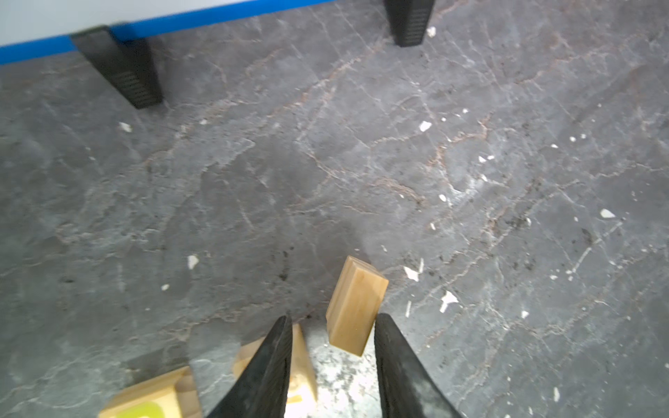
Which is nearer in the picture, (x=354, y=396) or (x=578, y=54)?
(x=354, y=396)

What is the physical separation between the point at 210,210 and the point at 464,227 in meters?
0.133

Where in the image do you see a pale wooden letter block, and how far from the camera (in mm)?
(356, 307), 92 mm

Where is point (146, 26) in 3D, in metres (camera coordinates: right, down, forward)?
(-0.077, -0.067, 0.096)

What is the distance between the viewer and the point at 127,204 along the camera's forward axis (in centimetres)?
11.1

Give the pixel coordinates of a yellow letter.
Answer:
(150,406)

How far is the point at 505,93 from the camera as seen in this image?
0.135 metres

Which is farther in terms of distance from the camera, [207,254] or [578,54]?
[578,54]

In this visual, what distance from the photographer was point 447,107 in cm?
13.1

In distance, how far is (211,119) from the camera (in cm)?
11.7

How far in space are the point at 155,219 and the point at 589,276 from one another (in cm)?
23.6

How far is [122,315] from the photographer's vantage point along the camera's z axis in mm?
109

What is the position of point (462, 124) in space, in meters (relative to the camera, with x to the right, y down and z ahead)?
(0.072, -0.039, 0.131)

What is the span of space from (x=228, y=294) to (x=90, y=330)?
62mm

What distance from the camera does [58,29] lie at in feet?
0.293

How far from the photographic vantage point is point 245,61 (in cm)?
12.0

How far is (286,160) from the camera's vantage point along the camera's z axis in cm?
12.0
